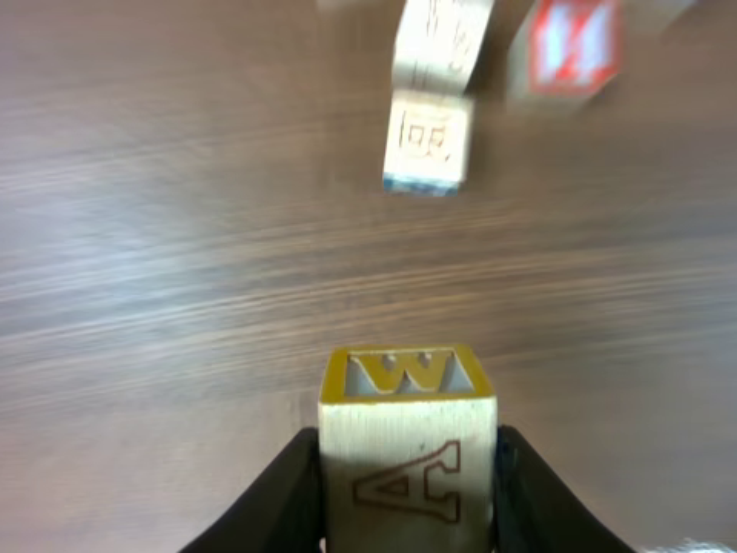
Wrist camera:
**whether the surface at x=384, y=521 is farther from the viewer than the surface at x=234, y=245
Reply YES or NO.**
NO.

**Tell me which of the surface at x=149, y=139 and the surface at x=462, y=103 sits nearer to the lens.**
The surface at x=462, y=103 is closer to the camera.

**If I'm looking through this camera, how far away is the surface at x=406, y=507? No need to be exact.**
About 84 mm.

